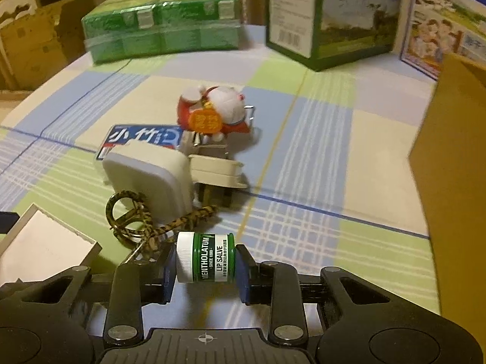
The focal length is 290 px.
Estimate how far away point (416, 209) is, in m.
0.209
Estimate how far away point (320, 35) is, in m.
0.342
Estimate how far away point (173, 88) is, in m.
0.374
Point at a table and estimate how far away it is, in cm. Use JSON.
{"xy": [311, 149], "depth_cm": 27.2}
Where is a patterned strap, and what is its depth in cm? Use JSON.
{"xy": [170, 227], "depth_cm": 19.6}
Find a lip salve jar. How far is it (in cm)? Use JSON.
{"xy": [206, 257], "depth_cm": 12.9}
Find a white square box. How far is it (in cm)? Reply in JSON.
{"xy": [148, 178], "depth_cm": 18.6}
